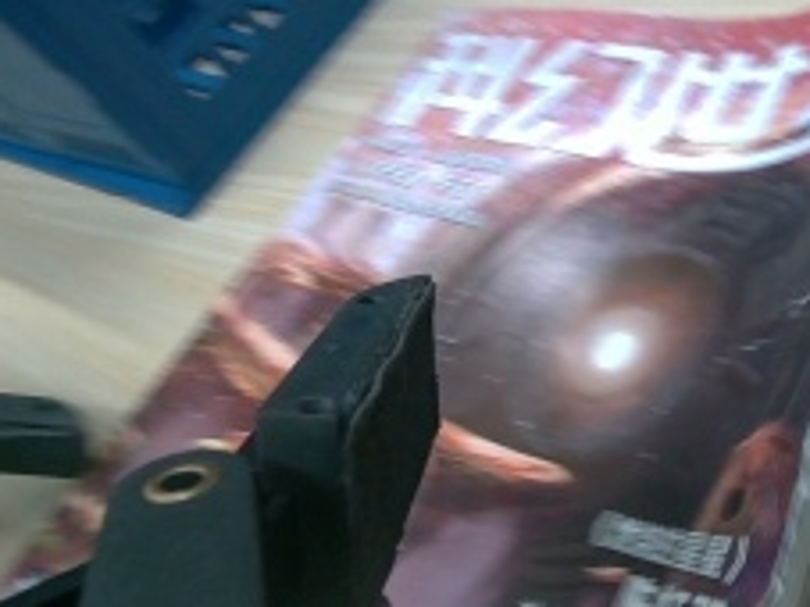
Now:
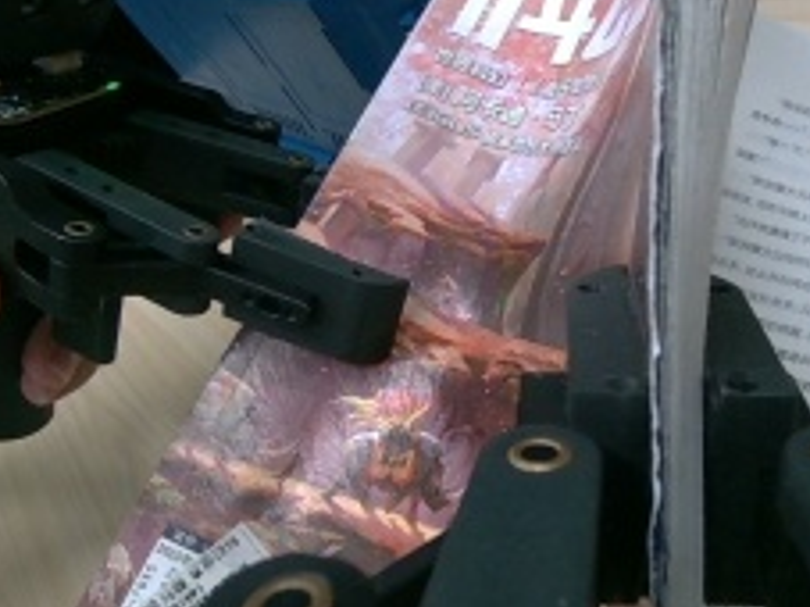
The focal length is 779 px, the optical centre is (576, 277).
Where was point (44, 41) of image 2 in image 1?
out of view
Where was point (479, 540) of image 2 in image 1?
on the gripper
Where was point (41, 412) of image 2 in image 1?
out of view
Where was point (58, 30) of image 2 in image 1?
out of view
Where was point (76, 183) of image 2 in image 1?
out of view
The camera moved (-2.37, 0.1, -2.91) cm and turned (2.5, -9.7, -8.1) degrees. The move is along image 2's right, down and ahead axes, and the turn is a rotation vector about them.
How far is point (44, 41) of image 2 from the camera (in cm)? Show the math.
Match in image 1: out of view, so can't triangulate
Estimated depth ≈ 19.5 cm
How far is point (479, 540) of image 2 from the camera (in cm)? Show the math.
Match in image 1: it moves with the camera, so can't triangulate
Estimated depth ≈ 5.9 cm
